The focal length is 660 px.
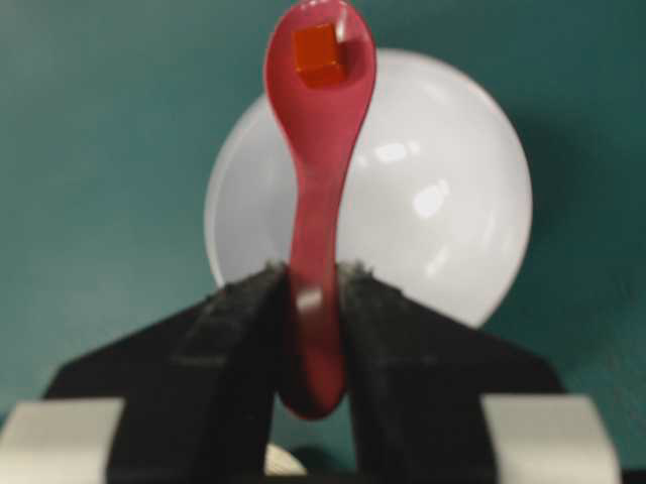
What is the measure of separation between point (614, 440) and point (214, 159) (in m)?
0.27

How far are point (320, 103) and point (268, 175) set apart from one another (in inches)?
7.20

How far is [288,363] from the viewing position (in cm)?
13.7

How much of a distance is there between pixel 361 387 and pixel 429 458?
3.5 centimetres

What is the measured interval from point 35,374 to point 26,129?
17.5 cm

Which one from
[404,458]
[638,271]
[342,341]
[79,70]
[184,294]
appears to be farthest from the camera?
[79,70]

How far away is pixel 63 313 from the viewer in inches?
16.48

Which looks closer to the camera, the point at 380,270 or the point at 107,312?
the point at 380,270

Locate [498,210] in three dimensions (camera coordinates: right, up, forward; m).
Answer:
(0.082, 0.019, 0.302)

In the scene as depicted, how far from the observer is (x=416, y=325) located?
10.3cm

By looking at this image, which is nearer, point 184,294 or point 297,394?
point 297,394

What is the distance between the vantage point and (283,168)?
0.35 m

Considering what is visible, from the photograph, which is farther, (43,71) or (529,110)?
(43,71)

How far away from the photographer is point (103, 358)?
0.09 m

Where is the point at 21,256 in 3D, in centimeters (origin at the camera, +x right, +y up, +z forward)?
(-19.9, -0.3, 43.9)

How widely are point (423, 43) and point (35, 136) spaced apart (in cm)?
27.4

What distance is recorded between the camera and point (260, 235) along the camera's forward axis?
348 millimetres

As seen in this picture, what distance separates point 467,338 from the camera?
96mm

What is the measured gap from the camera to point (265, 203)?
1.151ft

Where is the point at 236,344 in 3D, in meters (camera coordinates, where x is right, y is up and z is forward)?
(-0.012, -0.014, 0.096)

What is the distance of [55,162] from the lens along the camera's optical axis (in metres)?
0.45

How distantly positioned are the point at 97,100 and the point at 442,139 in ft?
0.83

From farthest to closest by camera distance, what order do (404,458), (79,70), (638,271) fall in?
(79,70), (638,271), (404,458)
